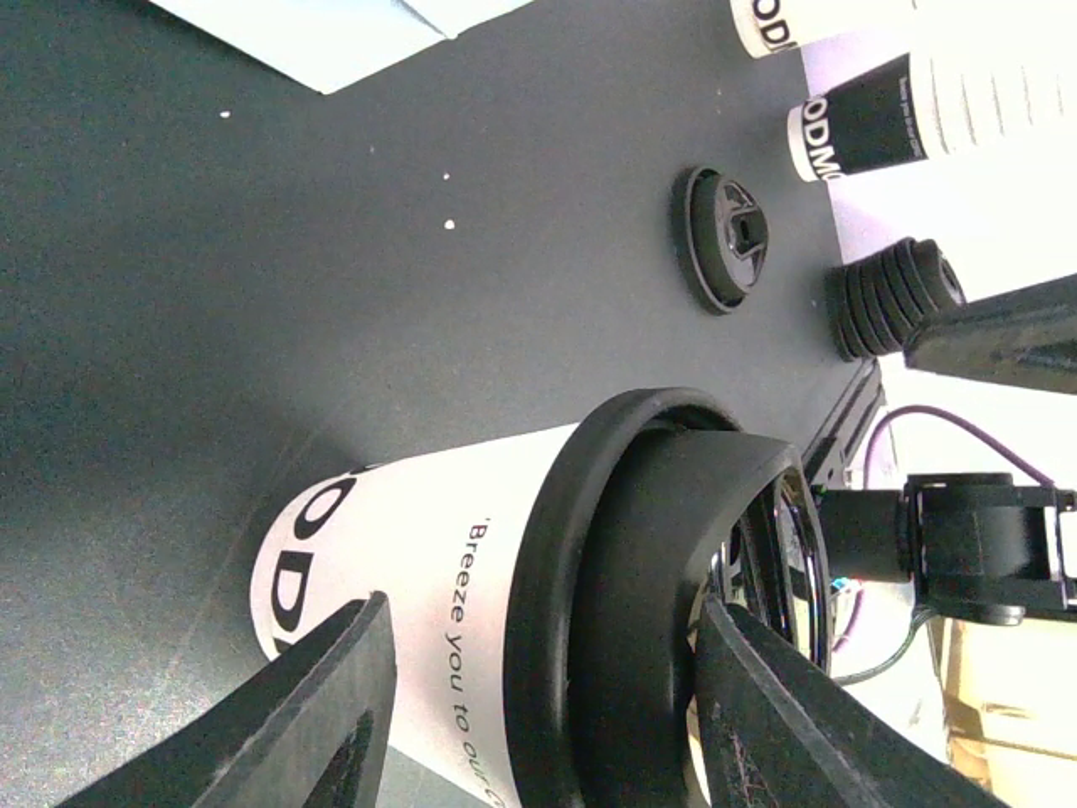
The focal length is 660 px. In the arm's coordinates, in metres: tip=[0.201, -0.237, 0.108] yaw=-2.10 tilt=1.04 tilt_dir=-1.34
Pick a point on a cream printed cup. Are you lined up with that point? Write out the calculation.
Cream printed cup: at (423, 574)
Going straight down, the gripper lands at: (545, 637)
Offset right in the picture ≈ -0.003 m
Offset up in the picture ≈ 0.009 m
Picture right, in the arm's axes = (cos(yaw), sin(yaw)) = (cos(-2.10), sin(-2.10)) = (-0.505, -0.863)
Picture up, in the arm's axes = (-sin(yaw), cos(yaw)) = (0.863, -0.505)
Move = offset right · picture right + offset up · picture up = -0.003 · (-0.505, -0.863) + 0.009 · (0.863, -0.505) = (0.009, -0.002) m
Target = tip + move = (0.201, -0.237) + (0.009, -0.002) = (0.210, -0.239) m
Distance to move = √(0.009² + (-0.002)²) = 0.009 m
Lined up (within 0.02 m)? 0.009 < 0.02, so yes
